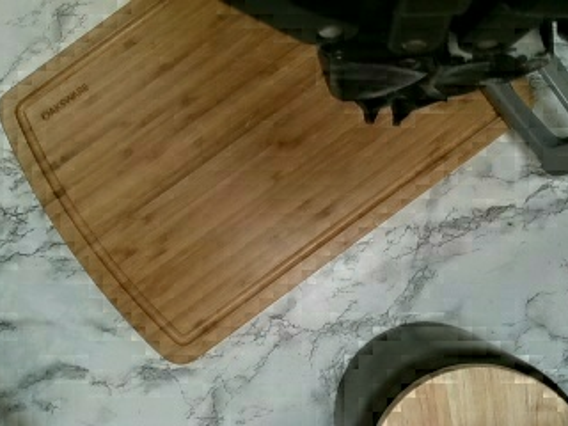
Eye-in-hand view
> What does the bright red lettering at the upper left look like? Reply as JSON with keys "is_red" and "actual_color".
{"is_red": false, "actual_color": "dark brown"}
> distance from the spot @ (556, 121) to the point at (355, 199) in inches? A rough figure will do.
8
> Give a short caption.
Cutting board on a marbled surface
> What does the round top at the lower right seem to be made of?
Light wood
> what is distance of the point at (59, 20) to the camera
Answer in inches. A rough figure will do.
20
